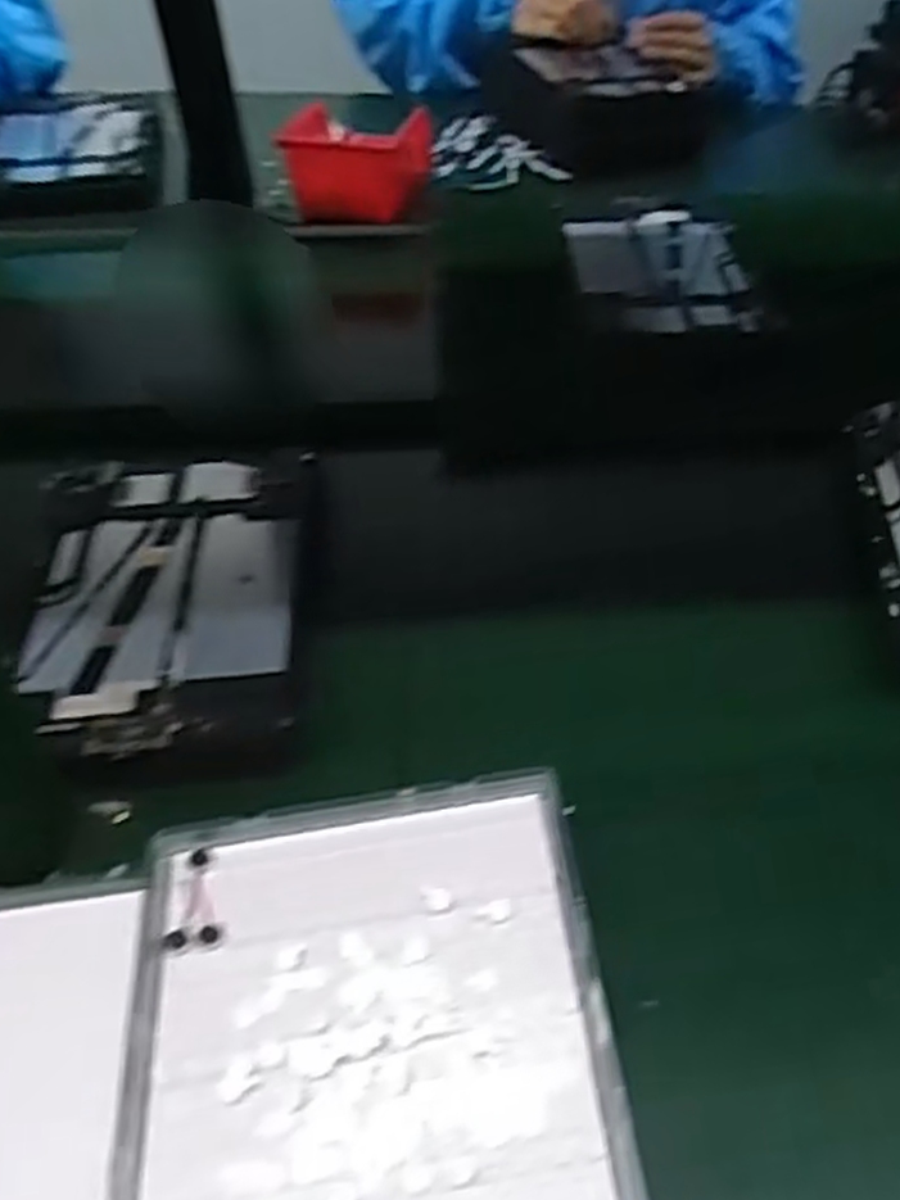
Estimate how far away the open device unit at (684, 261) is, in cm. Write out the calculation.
Opposite edges: (562, 225), (779, 321)
Actual span ≈ 19.1 cm
Span in the image = sqrt((779 - 562)^2 + (321 - 225)^2) = 237 px
Focal length ≈ 1020 px
Distance from the camera = focal length * actual span / span in the image = 1020 * 19.1 / 237 = 82.2 cm
